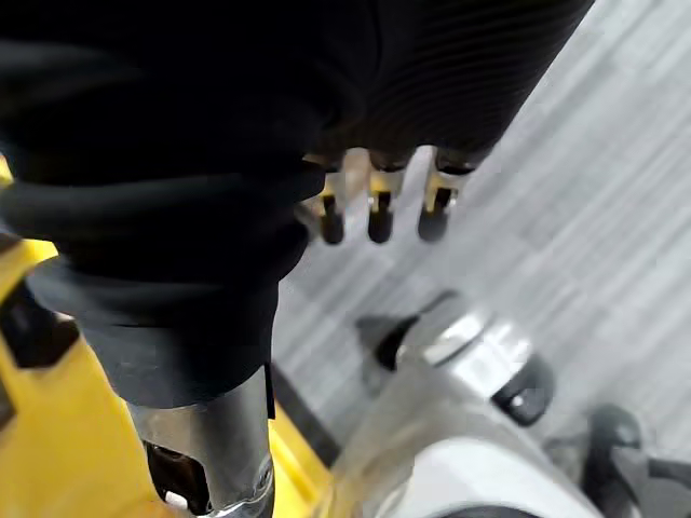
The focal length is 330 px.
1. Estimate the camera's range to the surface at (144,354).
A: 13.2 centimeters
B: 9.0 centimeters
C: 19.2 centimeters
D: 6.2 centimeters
D
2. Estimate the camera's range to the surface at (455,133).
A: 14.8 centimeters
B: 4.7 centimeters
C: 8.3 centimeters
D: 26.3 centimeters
C
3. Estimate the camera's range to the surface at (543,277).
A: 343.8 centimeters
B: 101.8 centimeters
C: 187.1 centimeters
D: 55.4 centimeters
D
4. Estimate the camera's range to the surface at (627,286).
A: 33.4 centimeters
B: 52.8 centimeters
B
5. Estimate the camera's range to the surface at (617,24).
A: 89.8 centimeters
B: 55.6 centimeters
B
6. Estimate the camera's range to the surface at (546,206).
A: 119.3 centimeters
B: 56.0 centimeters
B
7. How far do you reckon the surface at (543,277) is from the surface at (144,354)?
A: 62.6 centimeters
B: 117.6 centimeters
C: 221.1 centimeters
A
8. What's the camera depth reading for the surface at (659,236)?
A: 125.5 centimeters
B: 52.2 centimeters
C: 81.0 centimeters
B
